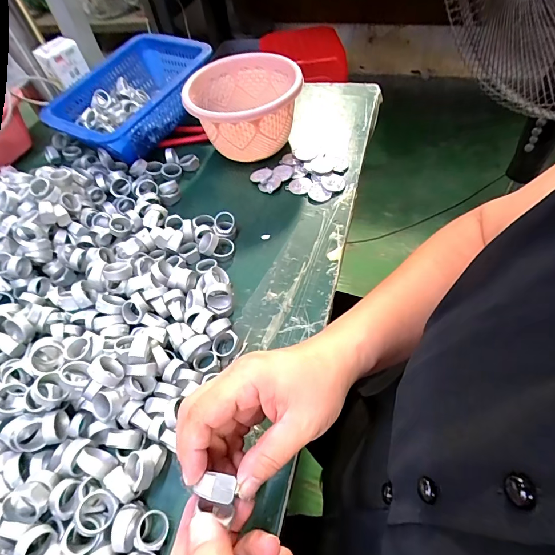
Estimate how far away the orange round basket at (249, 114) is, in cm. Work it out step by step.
Endpoints: (181, 89), (301, 89)
Actual span: about 15.8 cm
Span in the image = 301 - 181 = 120 px
Focal length: about 360 px
Depth = focal length * actual span / span in the image = 360 * 15.8 / 120 = 47.4 cm
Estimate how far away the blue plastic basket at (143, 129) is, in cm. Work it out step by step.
Endpoints: (82, 142), (207, 43)
Actual span: about 23.0 cm
Span in the image = sqrt((207 - 82)^2 + (142 - 43)^2) = 159 px
Depth = focal length * actual span / span in the image = 360 * 23.0 / 159 = 52.1 cm
